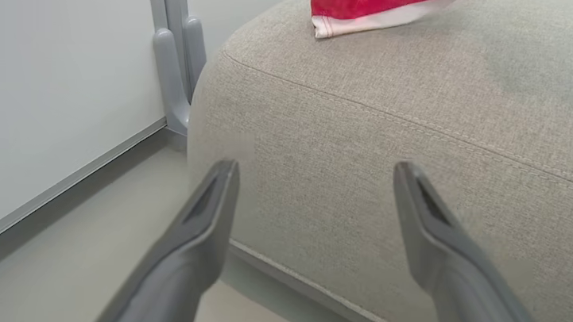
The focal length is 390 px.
Prompt: What is the distance between the camera and point <234, 5>?
Response: 0.774 metres.

Prompt: What is the distance between the camera and point <316, 27>?
Response: 0.364 metres.

Prompt: What is the distance between the camera and point <276, 151>?
Response: 0.352 metres.

Prompt: What is the distance between the camera and point <296, 157>?
Response: 0.344 metres.

Prompt: What is the distance between the camera and point <168, 255>?
Response: 0.074 metres.

Prompt: What is the distance between the camera and point <160, 144>?
Response: 0.769 metres.

Prompt: Could you estimate how far point <487, 66> is from the camera?
Response: 0.326 metres.

Prompt: Measure how far point <296, 157> and point <316, 27> are from each other.
Response: 0.127 metres.

